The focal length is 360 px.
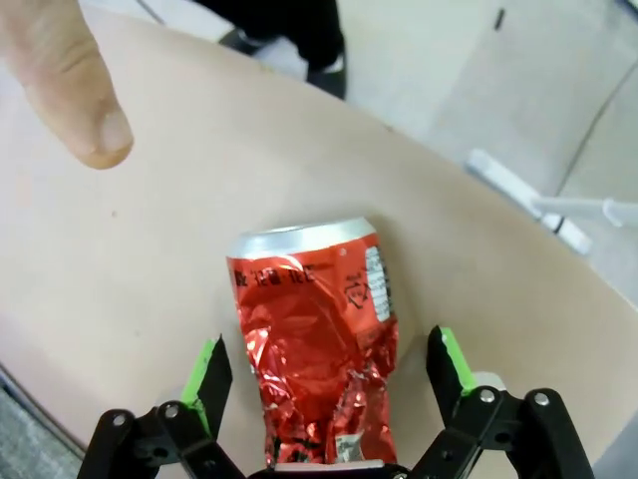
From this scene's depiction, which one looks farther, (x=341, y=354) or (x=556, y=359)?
(x=556, y=359)

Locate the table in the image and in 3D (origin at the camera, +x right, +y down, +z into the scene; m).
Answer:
(121, 270), at (-0.098, 0.011, 0.166)

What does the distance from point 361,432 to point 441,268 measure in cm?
7.1

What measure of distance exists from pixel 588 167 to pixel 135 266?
118.9 centimetres

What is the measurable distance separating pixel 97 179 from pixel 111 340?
8.7cm

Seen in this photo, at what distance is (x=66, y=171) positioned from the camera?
165 millimetres

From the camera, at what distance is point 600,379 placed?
13.5 centimetres

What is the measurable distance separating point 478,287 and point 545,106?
104.7cm

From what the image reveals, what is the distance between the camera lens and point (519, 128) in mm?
892

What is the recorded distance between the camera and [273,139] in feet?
0.48

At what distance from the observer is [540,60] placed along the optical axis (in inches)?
33.31

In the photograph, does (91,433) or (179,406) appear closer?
(179,406)

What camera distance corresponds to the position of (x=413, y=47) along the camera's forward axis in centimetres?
90.4

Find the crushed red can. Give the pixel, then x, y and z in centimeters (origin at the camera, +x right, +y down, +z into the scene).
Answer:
(314,349), at (0.0, 3.2, 11.2)

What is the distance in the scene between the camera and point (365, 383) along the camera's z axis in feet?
0.37

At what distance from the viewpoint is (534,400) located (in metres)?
0.08

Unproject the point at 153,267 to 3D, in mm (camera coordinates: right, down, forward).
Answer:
(-78, 9, 162)

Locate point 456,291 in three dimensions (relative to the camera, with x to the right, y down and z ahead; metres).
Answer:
(0.058, 0.017, 0.142)

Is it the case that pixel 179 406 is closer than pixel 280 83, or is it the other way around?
pixel 179 406
